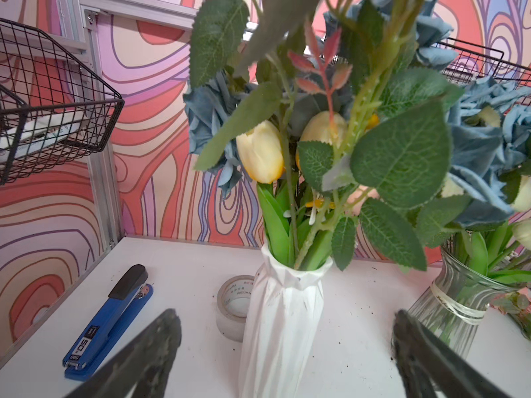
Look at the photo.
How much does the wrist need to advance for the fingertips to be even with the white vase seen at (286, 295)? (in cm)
About 8.0 centimeters.
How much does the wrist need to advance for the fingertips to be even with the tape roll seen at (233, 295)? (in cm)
About 24.1 centimeters.
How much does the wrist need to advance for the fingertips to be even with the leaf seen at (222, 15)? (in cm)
About 8.1 centimeters.
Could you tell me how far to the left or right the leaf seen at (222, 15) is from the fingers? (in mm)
31 millimeters left.
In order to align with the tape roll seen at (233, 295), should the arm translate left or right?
Left.
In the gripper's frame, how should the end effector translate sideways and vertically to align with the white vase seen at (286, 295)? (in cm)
0.4 centimeters right, 7.8 centimeters down.
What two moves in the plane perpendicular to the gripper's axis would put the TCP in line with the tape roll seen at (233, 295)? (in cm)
9.4 centimeters left, 26.7 centimeters down.
